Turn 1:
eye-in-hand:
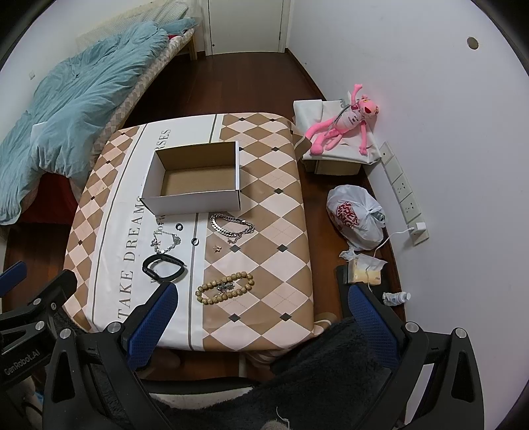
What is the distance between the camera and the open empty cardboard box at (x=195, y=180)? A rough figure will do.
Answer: Estimated at 41 centimetres.
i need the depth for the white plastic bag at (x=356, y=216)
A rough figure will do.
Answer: It's about 69 centimetres away.
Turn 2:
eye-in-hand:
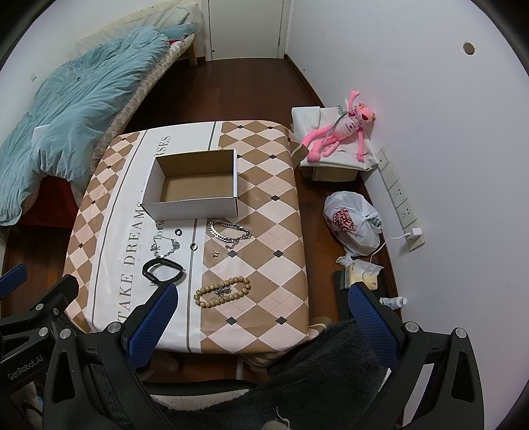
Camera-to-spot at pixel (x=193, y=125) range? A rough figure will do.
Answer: About 53 centimetres from the camera.
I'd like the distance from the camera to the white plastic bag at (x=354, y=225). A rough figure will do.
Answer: 71 centimetres or so.
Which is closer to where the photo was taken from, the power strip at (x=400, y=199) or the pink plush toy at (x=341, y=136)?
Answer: It looks like the power strip is nearer.
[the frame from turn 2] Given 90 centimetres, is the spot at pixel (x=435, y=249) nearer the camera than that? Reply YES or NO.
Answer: YES
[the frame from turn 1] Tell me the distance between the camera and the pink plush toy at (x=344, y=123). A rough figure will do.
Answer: Approximately 80 centimetres.
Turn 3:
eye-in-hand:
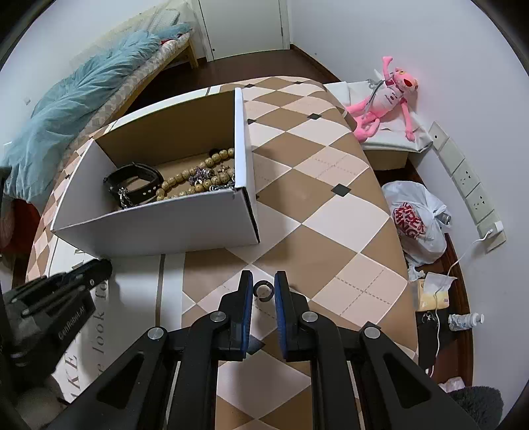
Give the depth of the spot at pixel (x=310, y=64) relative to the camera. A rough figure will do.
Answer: Roughly 136 centimetres.
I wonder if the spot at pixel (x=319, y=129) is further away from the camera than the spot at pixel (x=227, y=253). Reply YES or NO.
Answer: YES
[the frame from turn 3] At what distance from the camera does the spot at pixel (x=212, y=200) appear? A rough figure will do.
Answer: Looks like 10 centimetres.
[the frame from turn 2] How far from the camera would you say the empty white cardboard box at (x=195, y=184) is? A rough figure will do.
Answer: Maybe 43 centimetres.
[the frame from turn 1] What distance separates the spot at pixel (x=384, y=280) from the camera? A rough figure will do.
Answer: It's roughly 74 centimetres from the lens.
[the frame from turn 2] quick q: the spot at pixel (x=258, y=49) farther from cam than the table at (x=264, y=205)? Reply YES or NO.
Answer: YES
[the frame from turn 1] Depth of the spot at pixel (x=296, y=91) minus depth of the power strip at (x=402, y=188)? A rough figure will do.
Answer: Around 71 centimetres deeper.
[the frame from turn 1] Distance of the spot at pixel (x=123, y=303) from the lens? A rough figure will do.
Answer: It's 30 centimetres away.
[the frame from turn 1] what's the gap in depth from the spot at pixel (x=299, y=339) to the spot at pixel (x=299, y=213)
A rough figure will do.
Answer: 10 centimetres behind.
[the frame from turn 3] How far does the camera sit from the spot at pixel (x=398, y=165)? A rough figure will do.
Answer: Approximately 61 centimetres.
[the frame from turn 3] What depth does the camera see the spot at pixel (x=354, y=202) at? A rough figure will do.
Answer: 17 centimetres, roughly.
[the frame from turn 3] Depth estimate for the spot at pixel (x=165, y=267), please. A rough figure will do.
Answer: Roughly 16 centimetres.
